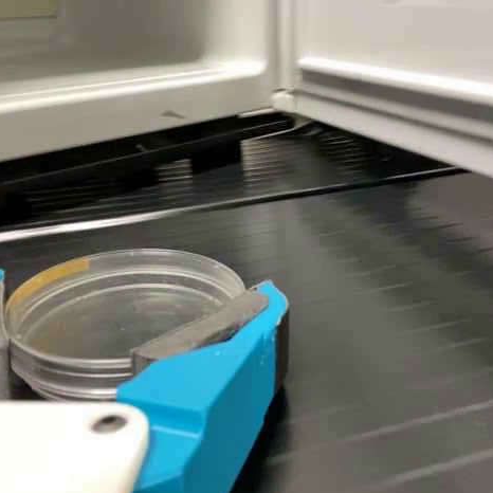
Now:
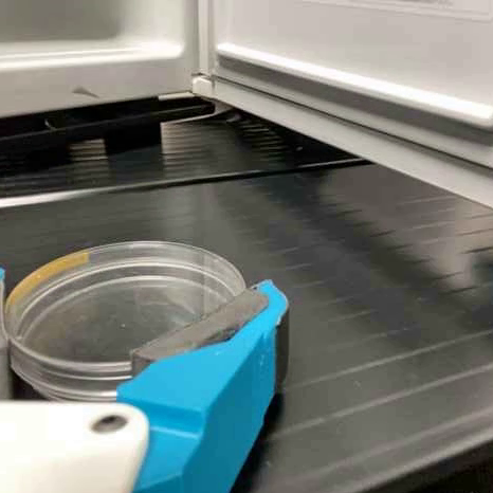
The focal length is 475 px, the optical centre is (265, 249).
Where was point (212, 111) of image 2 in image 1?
[292, 126]
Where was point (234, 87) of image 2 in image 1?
[315, 100]
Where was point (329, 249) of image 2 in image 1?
[424, 267]
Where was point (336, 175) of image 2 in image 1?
[428, 185]
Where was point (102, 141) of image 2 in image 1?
[187, 160]
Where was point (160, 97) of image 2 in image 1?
[241, 115]
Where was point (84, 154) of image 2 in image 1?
[170, 175]
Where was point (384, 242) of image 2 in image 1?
[491, 259]
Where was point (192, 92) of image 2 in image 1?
[272, 108]
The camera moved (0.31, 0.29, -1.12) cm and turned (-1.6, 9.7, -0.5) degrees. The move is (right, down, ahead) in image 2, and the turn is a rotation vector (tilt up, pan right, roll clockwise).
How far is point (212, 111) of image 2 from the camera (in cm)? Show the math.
Match in image 1: (292, 126)
Lens distortion: small
Without the rotation = (292, 126) rotated by (1.6, -9.7, 0.5) degrees = (212, 111)
Shift in x = 212 - 212 = 0 px, too small to triangulate
Depth by eye ~ 46.3 cm
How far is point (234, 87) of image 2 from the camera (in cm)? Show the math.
Match in image 1: (315, 100)
Lens distortion: small
Without the rotation = (315, 100) rotated by (1.6, -9.7, 0.5) degrees = (236, 86)
Shift in x = 236 - 234 = 2 px, too small to triangulate
Depth by eye ~ 40.7 cm
